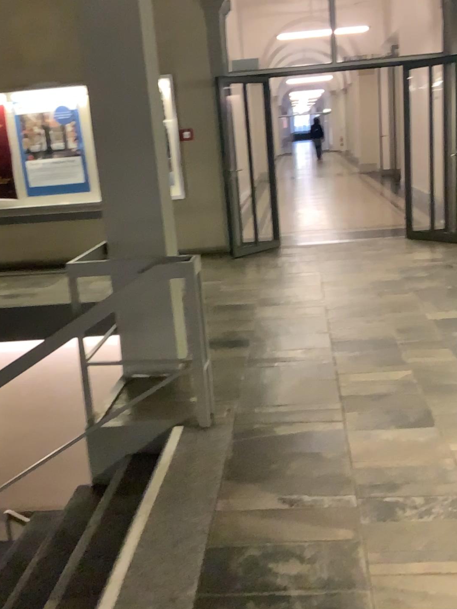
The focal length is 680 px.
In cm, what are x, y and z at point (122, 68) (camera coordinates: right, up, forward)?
(-62, 139, 398)

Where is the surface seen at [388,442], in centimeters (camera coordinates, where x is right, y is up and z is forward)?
(76, -66, 325)

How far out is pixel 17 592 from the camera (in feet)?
9.98

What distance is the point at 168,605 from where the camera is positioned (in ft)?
7.48

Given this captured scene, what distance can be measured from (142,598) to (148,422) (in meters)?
1.52

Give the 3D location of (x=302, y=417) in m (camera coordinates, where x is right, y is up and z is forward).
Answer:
(0.39, -0.60, 3.63)

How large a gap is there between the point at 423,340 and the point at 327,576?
258 centimetres

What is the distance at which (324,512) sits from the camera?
2721 mm

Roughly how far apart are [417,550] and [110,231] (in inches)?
104

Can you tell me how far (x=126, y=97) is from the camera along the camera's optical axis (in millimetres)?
4020

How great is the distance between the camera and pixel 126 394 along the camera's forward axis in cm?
409

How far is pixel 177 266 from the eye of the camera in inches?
145

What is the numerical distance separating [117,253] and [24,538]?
5.52 feet

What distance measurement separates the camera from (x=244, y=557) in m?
2.49

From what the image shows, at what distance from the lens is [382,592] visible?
7.33ft

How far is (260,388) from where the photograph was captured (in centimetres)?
408

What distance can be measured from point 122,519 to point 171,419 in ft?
2.49
